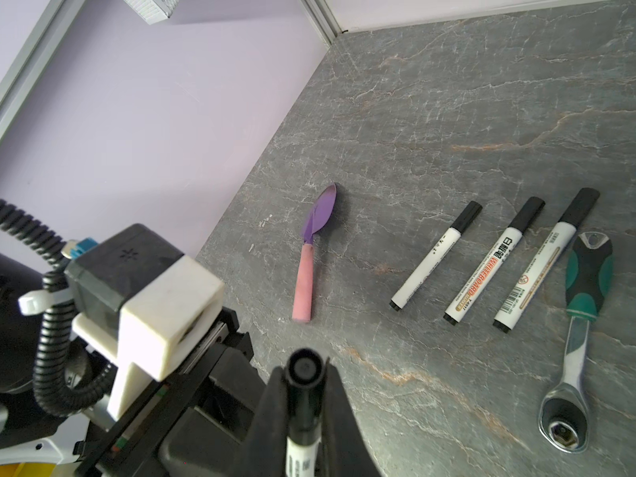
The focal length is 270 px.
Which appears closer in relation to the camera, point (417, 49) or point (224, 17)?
point (417, 49)

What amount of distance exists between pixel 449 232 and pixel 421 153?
118 millimetres

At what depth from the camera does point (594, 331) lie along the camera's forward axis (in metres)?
0.22

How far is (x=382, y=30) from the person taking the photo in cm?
50.9

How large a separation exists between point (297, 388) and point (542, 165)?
322 mm

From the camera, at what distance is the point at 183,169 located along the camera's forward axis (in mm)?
553

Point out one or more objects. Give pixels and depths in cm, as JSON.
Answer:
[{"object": "ratchet wrench", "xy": [584, 289], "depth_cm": 22.1}]

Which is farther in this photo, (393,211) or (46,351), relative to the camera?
(393,211)

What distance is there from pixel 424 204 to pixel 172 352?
12.26 inches

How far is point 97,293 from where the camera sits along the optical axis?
8.9 cm

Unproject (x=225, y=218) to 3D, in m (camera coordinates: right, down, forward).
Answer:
(-0.212, -0.044, 0.597)

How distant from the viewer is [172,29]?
45.7cm

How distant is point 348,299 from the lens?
1.138ft

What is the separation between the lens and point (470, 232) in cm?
29.5

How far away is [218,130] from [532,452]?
63.3 centimetres

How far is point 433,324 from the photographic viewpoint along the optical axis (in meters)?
0.28

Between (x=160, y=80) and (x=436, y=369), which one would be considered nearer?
(x=436, y=369)

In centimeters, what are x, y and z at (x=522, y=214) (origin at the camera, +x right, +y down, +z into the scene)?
(19.4, -2.2, 27.0)
